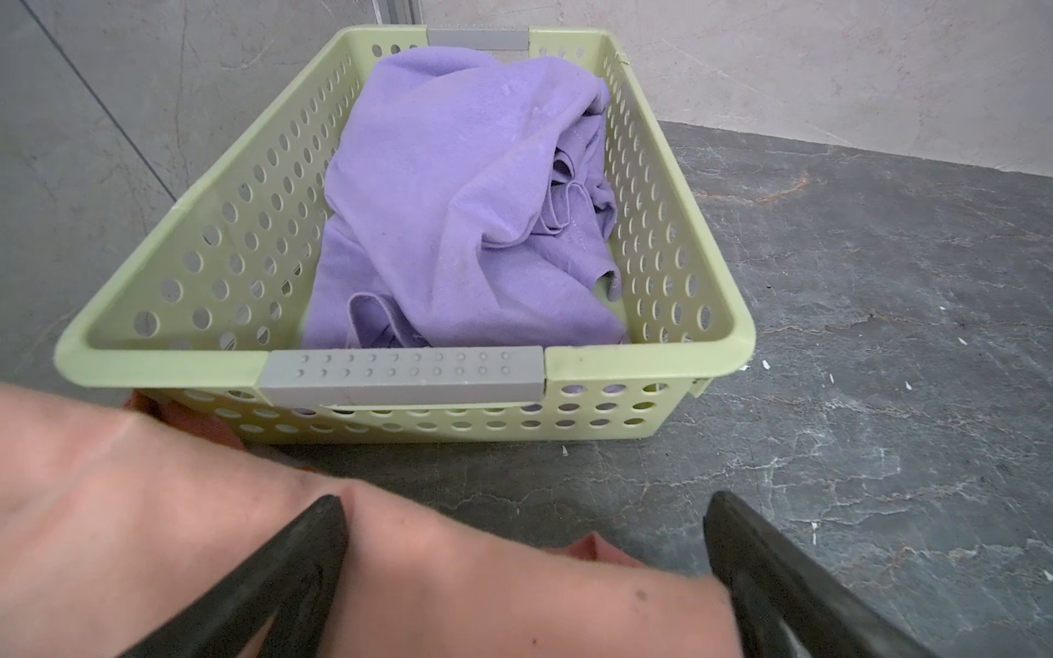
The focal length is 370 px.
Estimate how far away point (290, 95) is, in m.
0.211
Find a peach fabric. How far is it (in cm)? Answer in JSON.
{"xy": [137, 510], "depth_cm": 9.2}
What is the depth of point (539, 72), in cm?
22.6
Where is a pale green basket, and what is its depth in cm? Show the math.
Pixel: (210, 291)
Opposite edges: (148, 235), (709, 232)
Span in the image = √((709 - 148)² + (235 - 232)²) = 561 px
Physical span ≈ 21.2 cm
Depth = focal length · physical span / span in the image = 370 · 21.2 / 561 = 14.0 cm
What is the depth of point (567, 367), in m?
0.109
